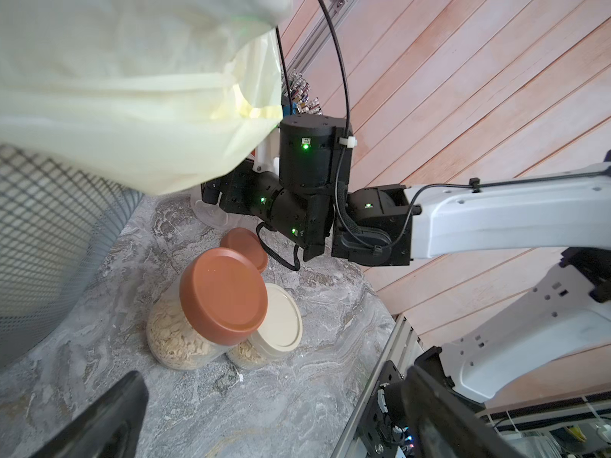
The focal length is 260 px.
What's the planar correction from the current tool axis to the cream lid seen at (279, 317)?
The gripper should go 0.2in right and 5.1in down.
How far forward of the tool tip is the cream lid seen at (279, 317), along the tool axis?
6.4in more.
